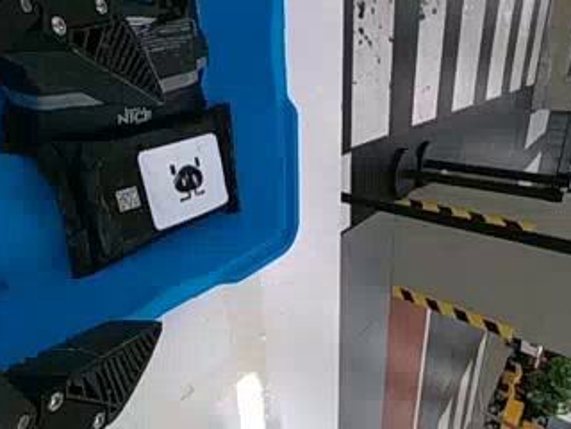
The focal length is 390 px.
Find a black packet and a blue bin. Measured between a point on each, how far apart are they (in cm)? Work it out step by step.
Black packet: at (90, 167), depth ~ 23.4 cm
Blue bin: at (40, 306), depth ~ 22.5 cm
Offset across the image ~ 8.7 cm
Depth offset = 23.4 - 22.5 = 0.9 cm
Straight-line distance = sqrt(offset across the image**2 + depth offset**2) = sqrt(8.7**2 + 0.9**2) = 8.7 cm
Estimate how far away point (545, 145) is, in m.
7.581
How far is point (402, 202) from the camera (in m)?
2.516
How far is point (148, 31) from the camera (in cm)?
22.8
